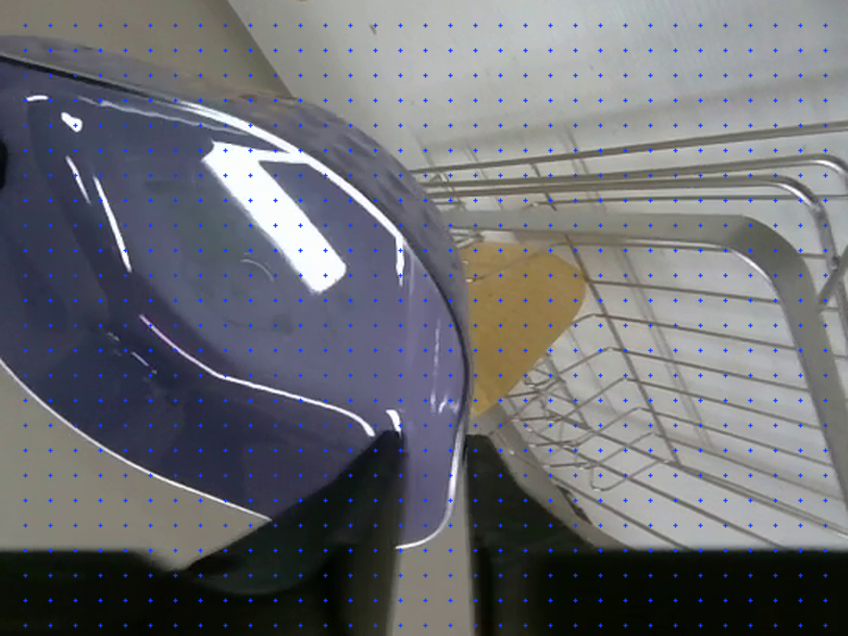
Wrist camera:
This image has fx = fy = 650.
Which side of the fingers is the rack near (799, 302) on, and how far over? About 10.3cm to the right, I think.
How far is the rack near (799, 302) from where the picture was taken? 18.3cm, roughly.
